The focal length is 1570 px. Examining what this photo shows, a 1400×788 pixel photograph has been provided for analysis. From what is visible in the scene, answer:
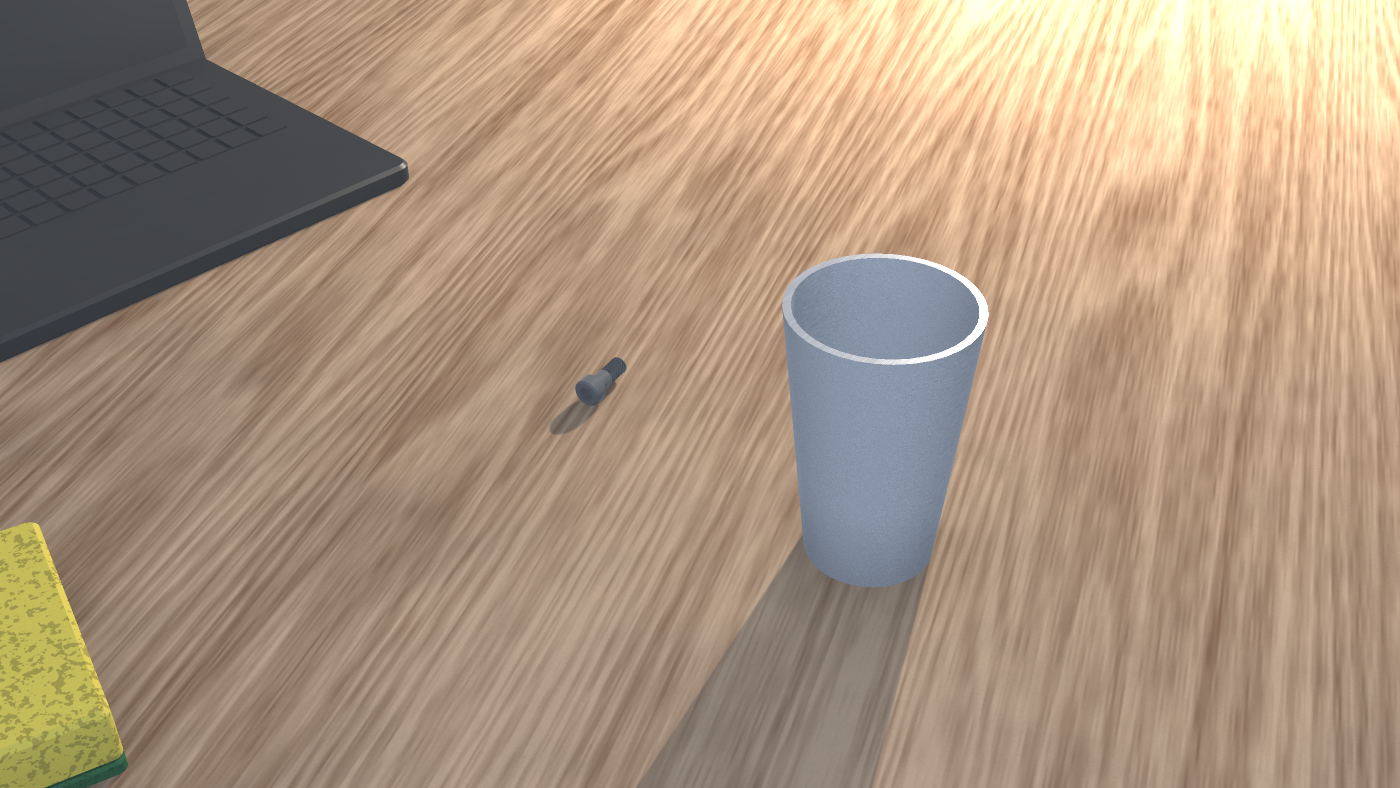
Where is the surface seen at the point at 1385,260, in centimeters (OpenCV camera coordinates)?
(33.7, -6.6, 77.3)

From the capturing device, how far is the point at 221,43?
1000 mm

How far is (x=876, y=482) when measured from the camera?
55.0 centimetres

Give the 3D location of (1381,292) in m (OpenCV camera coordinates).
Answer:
(0.325, -0.048, 0.749)

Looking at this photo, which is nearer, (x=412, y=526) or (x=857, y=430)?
(x=857, y=430)

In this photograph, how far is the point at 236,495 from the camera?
633 millimetres

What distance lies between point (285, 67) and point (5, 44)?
163 mm

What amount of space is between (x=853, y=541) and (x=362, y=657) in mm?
181

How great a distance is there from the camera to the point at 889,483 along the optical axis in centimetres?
55.0

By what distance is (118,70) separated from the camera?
3.016ft

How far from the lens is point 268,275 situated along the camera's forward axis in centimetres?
77.1

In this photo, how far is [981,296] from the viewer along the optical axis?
1.795ft

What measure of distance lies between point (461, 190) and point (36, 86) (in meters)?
0.260

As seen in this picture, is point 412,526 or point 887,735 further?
point 412,526

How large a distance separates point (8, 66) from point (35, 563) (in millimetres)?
426

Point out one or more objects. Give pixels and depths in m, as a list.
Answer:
- bolt (599,382): 0.676 m

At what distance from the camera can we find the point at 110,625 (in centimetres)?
57.3

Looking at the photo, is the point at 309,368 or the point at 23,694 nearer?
the point at 23,694
